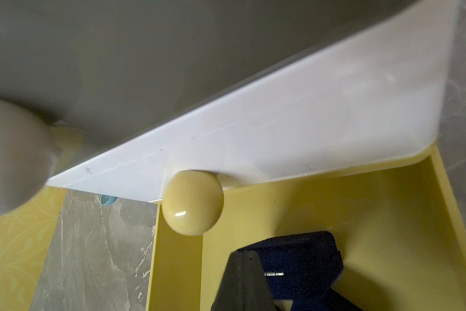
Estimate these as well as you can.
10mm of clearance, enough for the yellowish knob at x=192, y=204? no
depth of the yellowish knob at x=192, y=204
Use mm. 96
